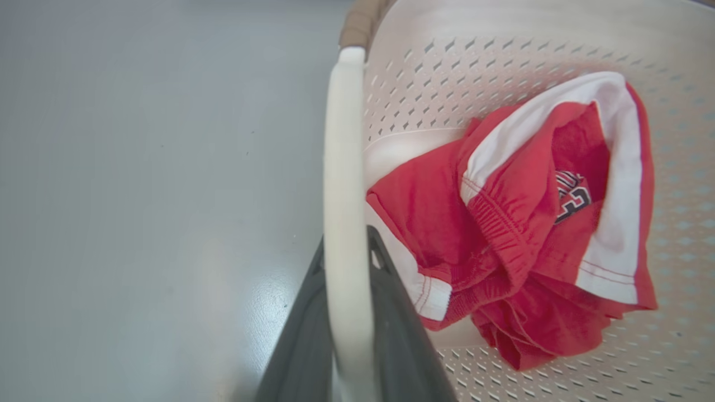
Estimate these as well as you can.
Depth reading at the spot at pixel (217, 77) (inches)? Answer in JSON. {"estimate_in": 15.1}
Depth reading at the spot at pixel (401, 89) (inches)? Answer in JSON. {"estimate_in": 7.7}
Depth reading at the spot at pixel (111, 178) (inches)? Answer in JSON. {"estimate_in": 13.5}
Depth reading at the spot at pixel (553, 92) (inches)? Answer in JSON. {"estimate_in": 7.3}
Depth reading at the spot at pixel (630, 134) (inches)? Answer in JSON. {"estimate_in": 7.1}
